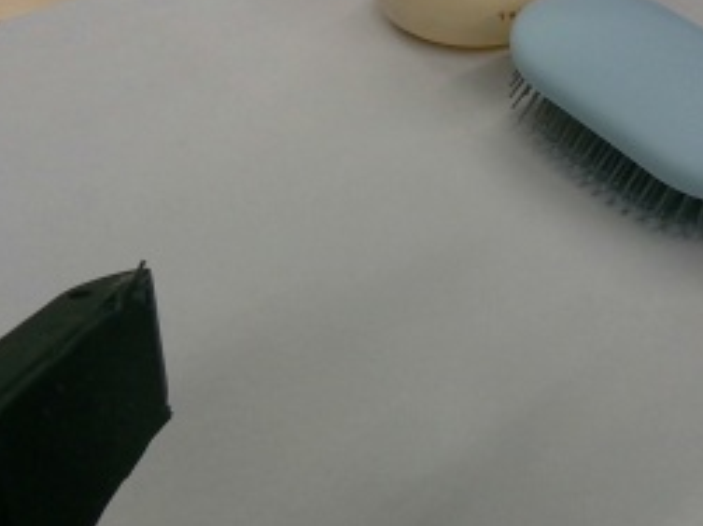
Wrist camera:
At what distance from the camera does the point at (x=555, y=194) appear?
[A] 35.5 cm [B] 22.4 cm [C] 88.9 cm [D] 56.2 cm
[B] 22.4 cm

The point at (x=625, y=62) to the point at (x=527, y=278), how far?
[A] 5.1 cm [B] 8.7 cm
[B] 8.7 cm

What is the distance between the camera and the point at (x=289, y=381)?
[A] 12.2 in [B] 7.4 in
[B] 7.4 in

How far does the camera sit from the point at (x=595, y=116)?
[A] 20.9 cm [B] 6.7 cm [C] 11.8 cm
[A] 20.9 cm

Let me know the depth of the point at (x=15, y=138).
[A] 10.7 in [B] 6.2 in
[A] 10.7 in

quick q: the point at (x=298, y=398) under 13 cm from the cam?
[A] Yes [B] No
[B] No

